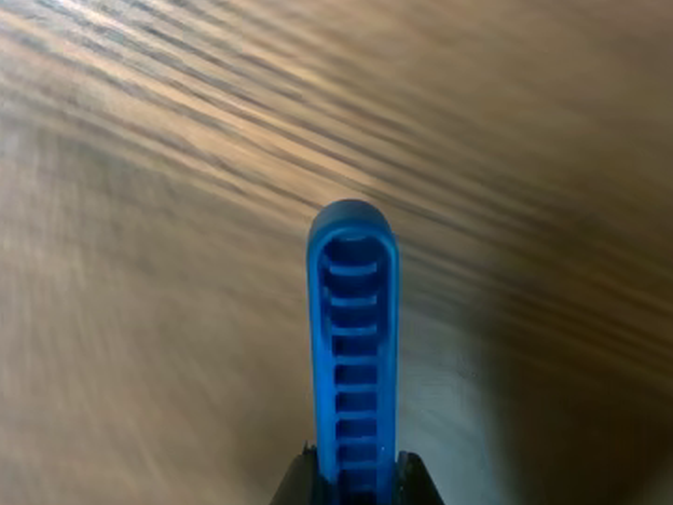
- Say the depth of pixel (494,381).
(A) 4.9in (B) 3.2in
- A
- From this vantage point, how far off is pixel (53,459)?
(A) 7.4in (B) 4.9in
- B
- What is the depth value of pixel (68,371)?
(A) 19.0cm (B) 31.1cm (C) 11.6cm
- C
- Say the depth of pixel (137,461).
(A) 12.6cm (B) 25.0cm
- A
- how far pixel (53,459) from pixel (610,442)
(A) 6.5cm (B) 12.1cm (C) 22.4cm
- B
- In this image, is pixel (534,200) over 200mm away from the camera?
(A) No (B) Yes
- A
